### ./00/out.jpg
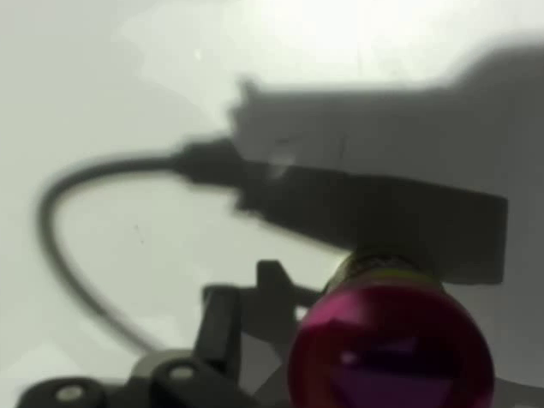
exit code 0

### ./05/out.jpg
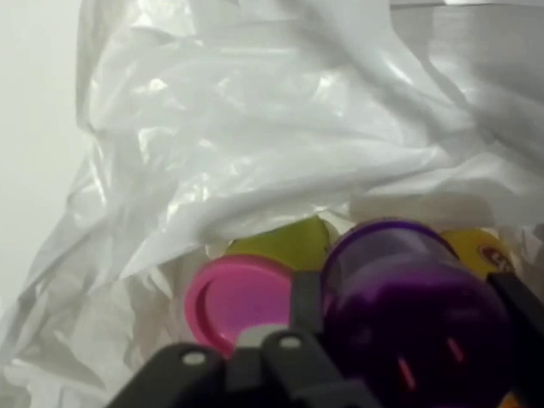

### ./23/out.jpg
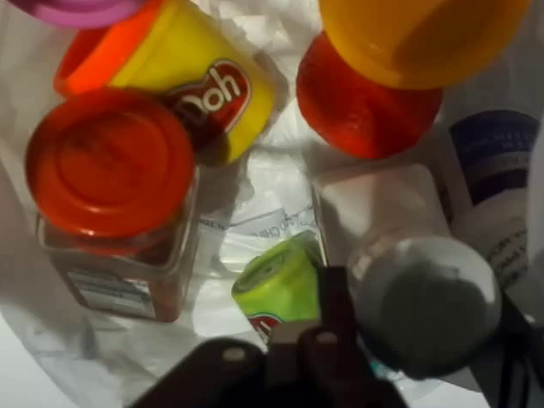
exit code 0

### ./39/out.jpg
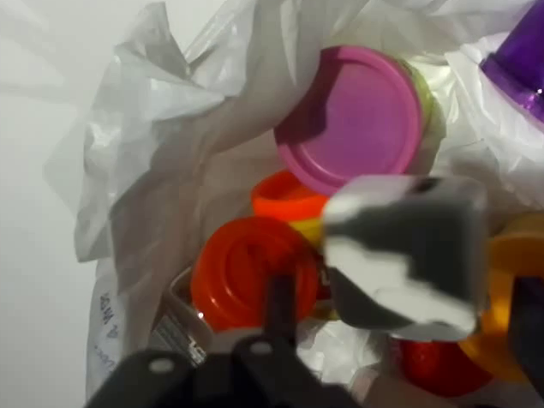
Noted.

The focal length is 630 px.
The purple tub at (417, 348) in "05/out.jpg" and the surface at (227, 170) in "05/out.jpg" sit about 8.3 cm from each other.
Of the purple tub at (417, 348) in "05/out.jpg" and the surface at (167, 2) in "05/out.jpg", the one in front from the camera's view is the purple tub at (417, 348) in "05/out.jpg".
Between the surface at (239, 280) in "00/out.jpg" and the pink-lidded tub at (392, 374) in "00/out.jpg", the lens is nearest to the pink-lidded tub at (392, 374) in "00/out.jpg".
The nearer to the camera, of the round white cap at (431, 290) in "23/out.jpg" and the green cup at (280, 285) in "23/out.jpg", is the round white cap.
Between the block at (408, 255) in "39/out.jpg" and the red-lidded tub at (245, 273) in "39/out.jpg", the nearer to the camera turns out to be the block.
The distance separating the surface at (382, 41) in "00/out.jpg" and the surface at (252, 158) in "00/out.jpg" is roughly 5.4 cm.
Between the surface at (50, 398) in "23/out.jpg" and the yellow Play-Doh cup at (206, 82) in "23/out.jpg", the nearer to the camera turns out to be the yellow Play-Doh cup at (206, 82) in "23/out.jpg".
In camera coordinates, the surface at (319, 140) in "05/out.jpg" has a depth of 18.8 cm.
